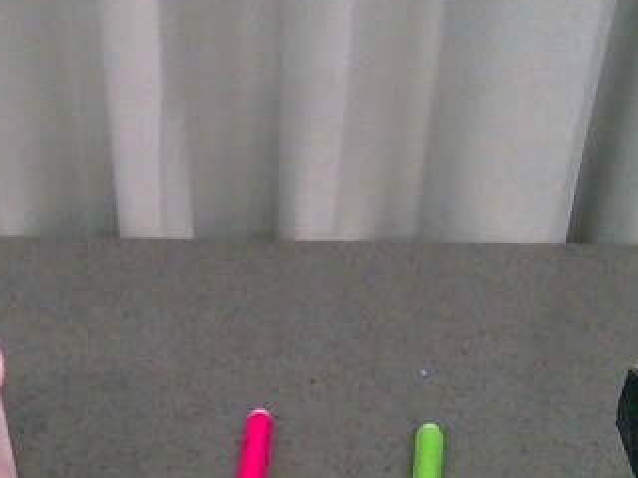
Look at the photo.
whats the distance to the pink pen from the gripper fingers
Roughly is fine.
About 14 inches.
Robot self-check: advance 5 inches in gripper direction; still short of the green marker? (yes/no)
Yes.
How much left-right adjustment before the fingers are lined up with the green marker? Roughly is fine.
4 inches to the right.
